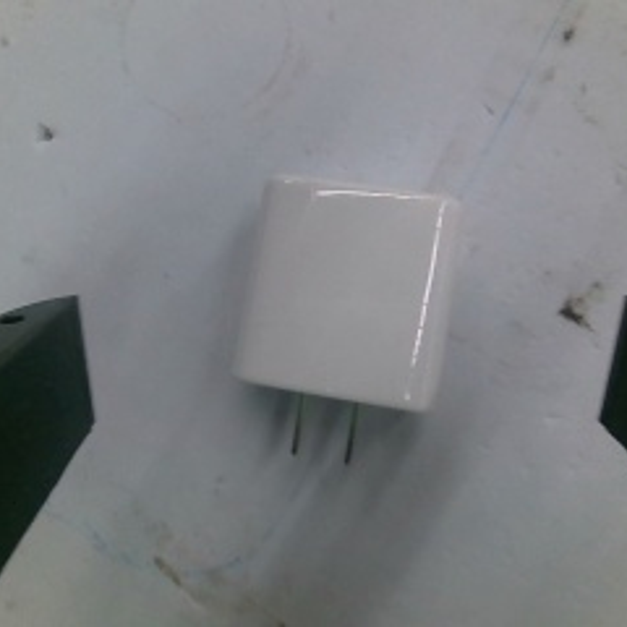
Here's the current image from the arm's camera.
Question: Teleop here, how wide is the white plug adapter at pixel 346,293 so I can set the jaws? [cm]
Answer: 4.4 centimeters

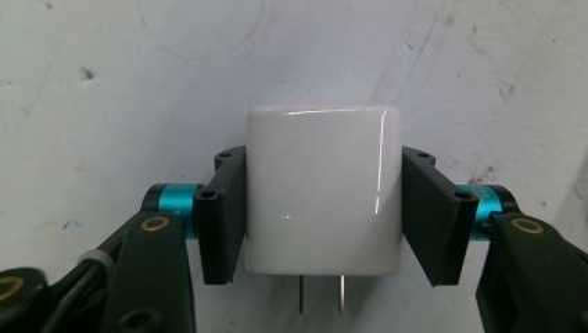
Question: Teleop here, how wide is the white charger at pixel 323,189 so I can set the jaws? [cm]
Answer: 4.2 centimeters

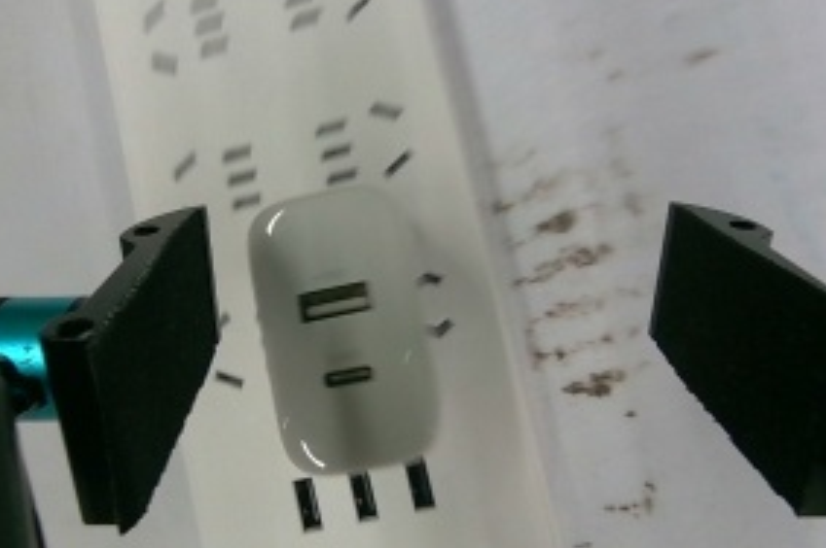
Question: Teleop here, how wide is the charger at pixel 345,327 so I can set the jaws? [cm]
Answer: 4.0 centimeters

